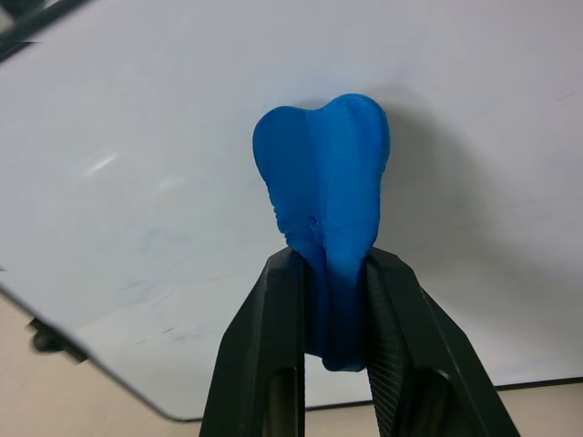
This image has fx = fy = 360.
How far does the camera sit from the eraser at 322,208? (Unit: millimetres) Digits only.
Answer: 86
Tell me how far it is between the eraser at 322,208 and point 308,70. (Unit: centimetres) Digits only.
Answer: 3.6
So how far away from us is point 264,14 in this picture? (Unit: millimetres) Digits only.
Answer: 83
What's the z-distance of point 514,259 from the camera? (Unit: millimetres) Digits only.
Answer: 116
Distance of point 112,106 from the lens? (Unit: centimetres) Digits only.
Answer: 10.0
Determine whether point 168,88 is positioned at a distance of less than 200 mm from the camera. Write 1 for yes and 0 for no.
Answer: 1
